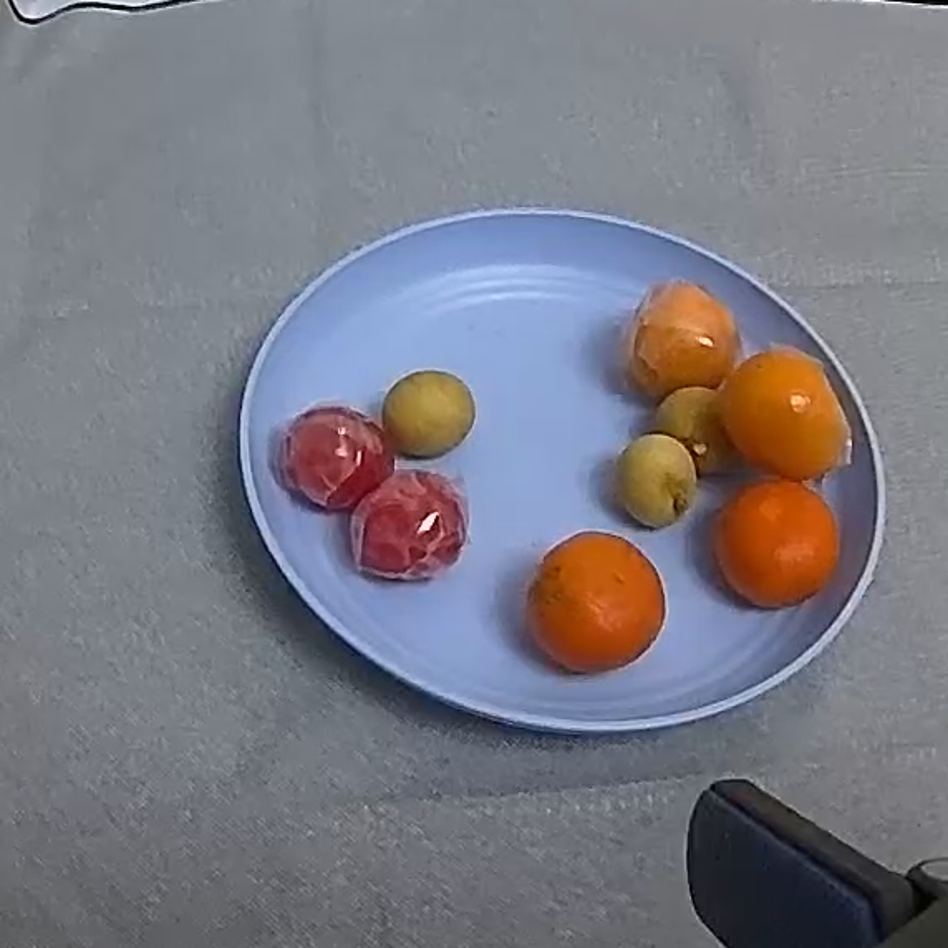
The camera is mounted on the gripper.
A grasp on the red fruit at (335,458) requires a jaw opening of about three centimetres.
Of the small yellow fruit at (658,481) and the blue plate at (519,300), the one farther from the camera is the blue plate.
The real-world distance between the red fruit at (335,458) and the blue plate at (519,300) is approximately eleven centimetres.
